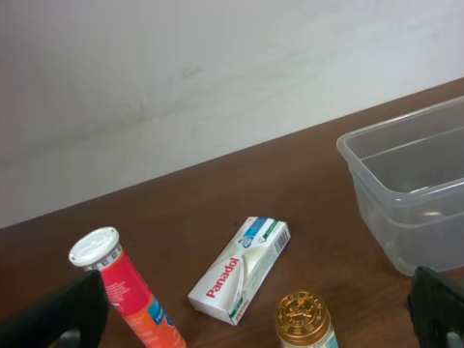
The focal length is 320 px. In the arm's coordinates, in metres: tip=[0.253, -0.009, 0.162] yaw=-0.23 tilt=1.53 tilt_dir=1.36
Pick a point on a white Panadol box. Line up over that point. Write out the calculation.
White Panadol box: at (222, 294)
Spot straight below the gripper: below the image
Offset right in the image ≈ -0.078 m
Offset up in the image ≈ 0.132 m
Image right, in the arm's axes = (cos(yaw), sin(yaw)) = (cos(-0.23), sin(-0.23)) = (0.974, -0.228)
Image up, in the arm's axes = (-sin(yaw), cos(yaw)) = (0.228, 0.974)
Move = offset right × image right + offset up × image up = -0.078 × (0.974, -0.228) + 0.132 × (0.228, 0.974) = (-0.046, 0.146) m
Target = tip + move = (0.253, -0.009) + (-0.046, 0.146) = (0.207, 0.137) m
Distance to move = √((-0.046)² + 0.146²) = 0.153 m
Lined up to begin with (within 0.02 m)? 0.153 ≥ 0.02, so no
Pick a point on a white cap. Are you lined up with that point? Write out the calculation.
White cap: at (93, 246)
Spot straight below the gripper: below the image
Offset right in the image ≈ -0.121 m
Offset up in the image ≈ 0.087 m
Image right, in the arm's axes = (cos(yaw), sin(yaw)) = (cos(-0.23), sin(-0.23)) = (0.974, -0.228)
Image up, in the arm's axes = (-sin(yaw), cos(yaw)) = (0.228, 0.974)
Move = offset right × image right + offset up × image up = -0.121 × (0.974, -0.228) + 0.087 × (0.228, 0.974) = (-0.098, 0.112) m
Target = tip + move = (0.253, -0.009) + (-0.098, 0.112) = (0.155, 0.103) m
Distance to move = √((-0.098)² + 0.112²) = 0.149 m
Lined up (within 0.02 m)? 0.149 ≥ 0.02, so no
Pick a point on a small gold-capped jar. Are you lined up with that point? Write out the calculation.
Small gold-capped jar: at (302, 313)
Spot straight below the gripper: below the image
Offset right in the image ≈ -0.003 m
Offset up in the image ≈ 0.075 m
Image right, in the arm's axes = (cos(yaw), sin(yaw)) = (cos(-0.23), sin(-0.23)) = (0.974, -0.228)
Image up, in the arm's axes = (-sin(yaw), cos(yaw)) = (0.228, 0.974)
Move = offset right × image right + offset up × image up = -0.003 × (0.974, -0.228) + 0.075 × (0.228, 0.974) = (0.014, 0.074) m
Target = tip + move = (0.253, -0.009) + (0.014, 0.074) = (0.267, 0.065) m
Distance to move = √(0.014² + 0.074²) = 0.075 m
Lined up (within 0.02 m)? 0.075 ≥ 0.02, so no
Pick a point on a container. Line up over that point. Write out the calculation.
Container: at (458, 165)
Spot straight below the gripper: below the image
Offset right in the image ≈ 0.192 m
Offset up in the image ≈ 0.251 m
Image right, in the arm's axes = (cos(yaw), sin(yaw)) = (cos(-0.23), sin(-0.23)) = (0.974, -0.228)
Image up, in the arm's axes = (-sin(yaw), cos(yaw)) = (0.228, 0.974)
Move = offset right × image right + offset up × image up = 0.192 × (0.974, -0.228) + 0.251 × (0.228, 0.974) = (0.244, 0.201) m
Target = tip + move = (0.253, -0.009) + (0.244, 0.201) = (0.497, 0.192) m
Distance to move = √(0.244² + 0.201²) = 0.316 m
Lined up to begin with (within 0.02 m)? 0.316 ≥ 0.02, so no
